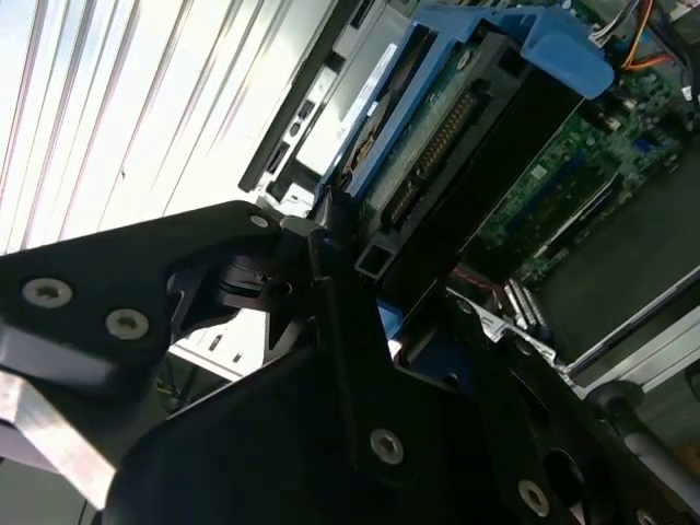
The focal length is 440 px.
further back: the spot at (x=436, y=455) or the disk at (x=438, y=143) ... the disk at (x=438, y=143)
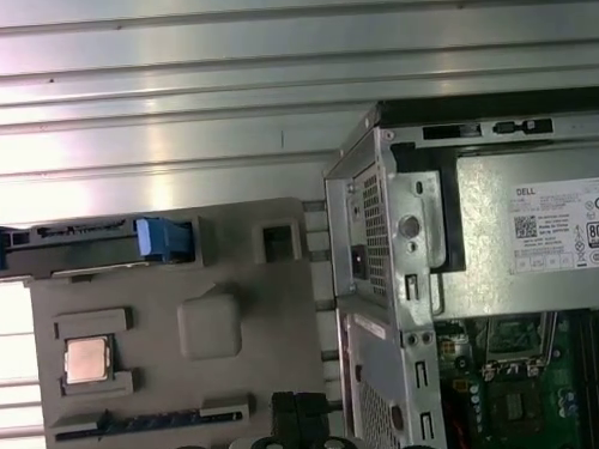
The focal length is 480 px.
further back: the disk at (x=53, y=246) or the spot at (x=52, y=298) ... the spot at (x=52, y=298)
